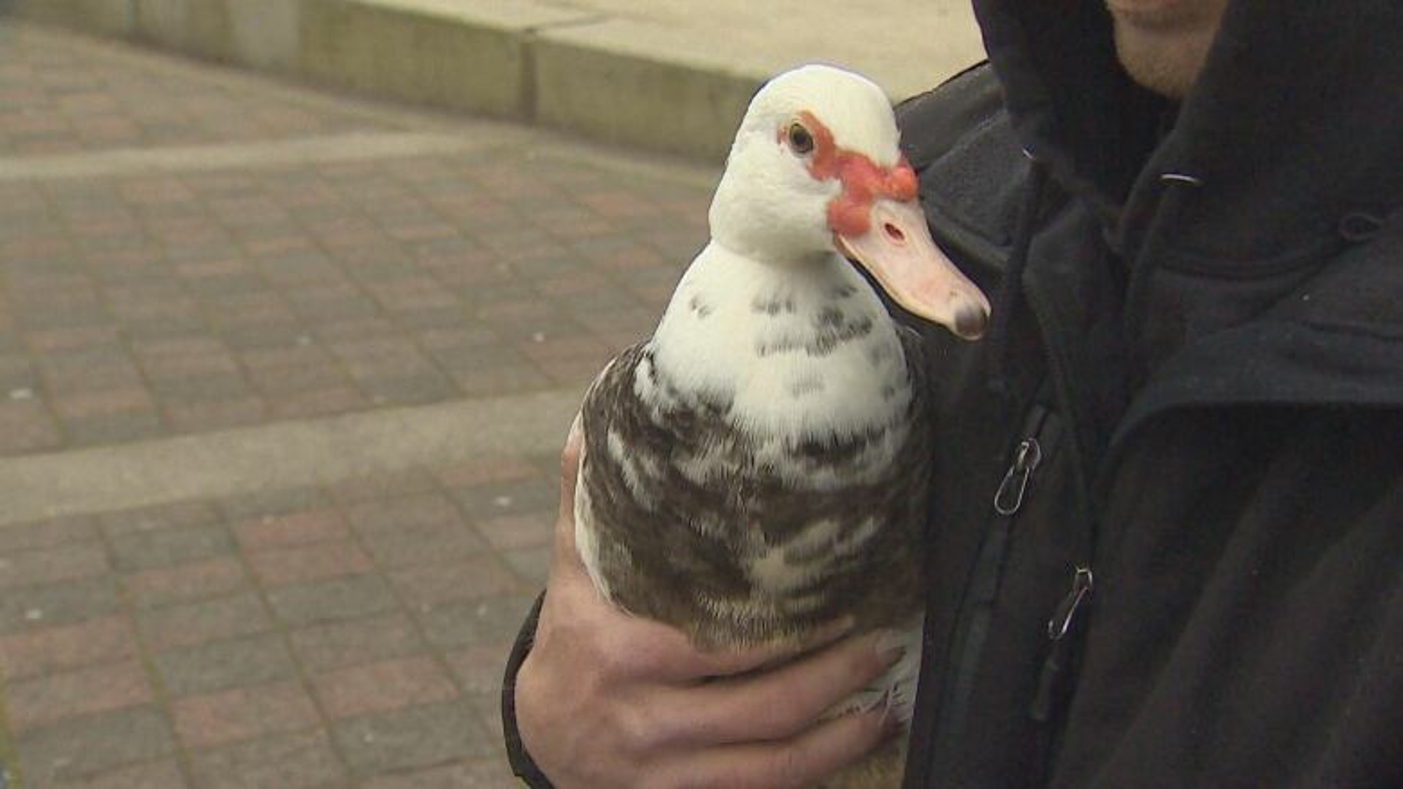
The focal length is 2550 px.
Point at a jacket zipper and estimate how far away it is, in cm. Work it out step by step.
Pixel: (990, 568)
Edges: (943, 741), (1040, 407)
Size in pixels = sqrt((1040 - 943)^2 + (741 - 407)^2) = 348 px
Physical size ≈ 16.5 cm
Depth = focal length * physical size / size in pixels = 2550 * 16.5 / 348 = 120.9 cm
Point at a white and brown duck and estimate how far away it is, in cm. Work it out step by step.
Pixel: (781, 396)
Edges: (727, 644), (846, 72)
Size in pixels = sqrt((846 - 727)^2 + (644 - 72)^2) = 584 px
Physical size ≈ 30.2 cm
Depth = focal length * physical size / size in pixels = 2550 * 30.2 / 584 = 131.9 cm
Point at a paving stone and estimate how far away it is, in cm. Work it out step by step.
Pixel: (409, 737)
Edges: (337, 744), (481, 732)
Size in pixels = sqrt((481 - 337)^2 + (744 - 732)^2) = 144 px
Physical size ≈ 13.3 cm
Depth = focal length * physical size / size in pixels = 2550 * 13.3 / 144 = 235.5 cm
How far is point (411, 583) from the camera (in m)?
2.65
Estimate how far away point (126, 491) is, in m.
2.84
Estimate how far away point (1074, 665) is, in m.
1.17
